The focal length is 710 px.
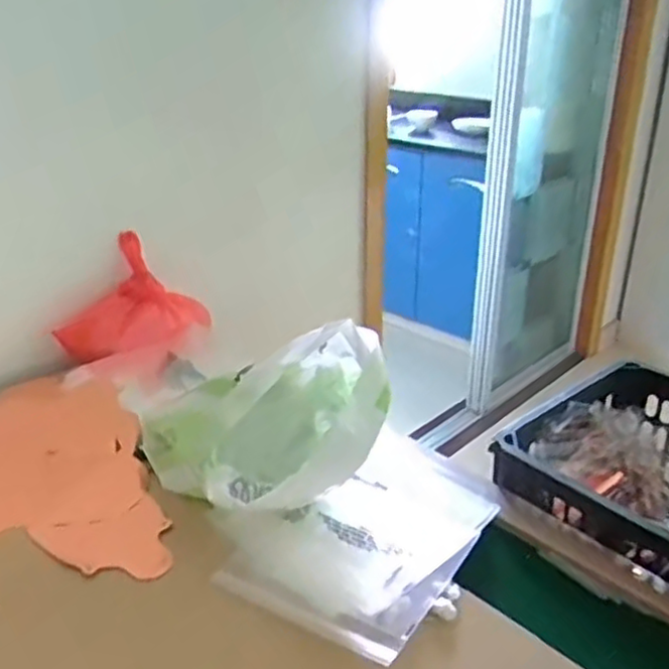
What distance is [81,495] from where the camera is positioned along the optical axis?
813 millimetres

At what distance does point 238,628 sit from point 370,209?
1107 millimetres

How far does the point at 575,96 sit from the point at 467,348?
3.240ft

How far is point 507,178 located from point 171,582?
1863 millimetres

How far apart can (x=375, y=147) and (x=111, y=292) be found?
2.247 ft

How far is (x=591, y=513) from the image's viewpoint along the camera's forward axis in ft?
2.47

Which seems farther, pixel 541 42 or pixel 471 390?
pixel 471 390

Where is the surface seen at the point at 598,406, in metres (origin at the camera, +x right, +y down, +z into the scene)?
(0.360, 0.098, 0.969)

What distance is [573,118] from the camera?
8.074 feet

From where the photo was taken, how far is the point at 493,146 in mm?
2235

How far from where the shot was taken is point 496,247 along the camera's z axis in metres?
2.44

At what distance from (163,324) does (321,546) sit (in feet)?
1.71

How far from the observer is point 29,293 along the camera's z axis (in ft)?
3.29

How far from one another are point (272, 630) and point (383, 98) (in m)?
1.16

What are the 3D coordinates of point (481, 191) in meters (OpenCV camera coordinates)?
(0.491, -0.477, 2.385)

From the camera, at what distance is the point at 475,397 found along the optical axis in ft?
9.08

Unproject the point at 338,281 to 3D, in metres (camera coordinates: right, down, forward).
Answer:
(0.008, -0.126, 1.696)

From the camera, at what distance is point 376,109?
4.933 feet

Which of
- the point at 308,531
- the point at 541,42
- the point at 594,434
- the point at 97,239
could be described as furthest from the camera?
the point at 541,42

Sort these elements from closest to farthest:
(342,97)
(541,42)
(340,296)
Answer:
(342,97), (340,296), (541,42)

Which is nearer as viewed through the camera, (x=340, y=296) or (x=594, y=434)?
(x=594, y=434)

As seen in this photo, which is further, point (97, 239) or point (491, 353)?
point (491, 353)

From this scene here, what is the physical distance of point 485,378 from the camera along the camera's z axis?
2.70 meters
